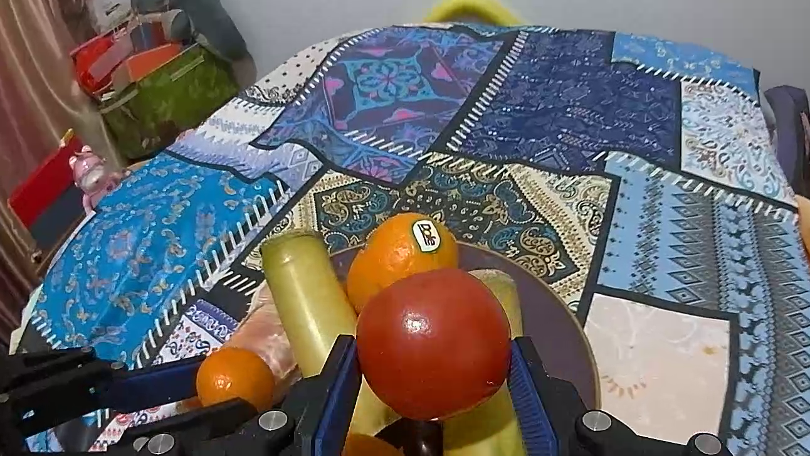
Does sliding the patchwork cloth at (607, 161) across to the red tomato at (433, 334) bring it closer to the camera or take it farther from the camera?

Closer

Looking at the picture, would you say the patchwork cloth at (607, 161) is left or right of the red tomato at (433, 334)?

Right

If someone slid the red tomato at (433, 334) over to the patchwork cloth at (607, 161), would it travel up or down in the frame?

Up

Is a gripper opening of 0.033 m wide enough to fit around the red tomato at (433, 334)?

No

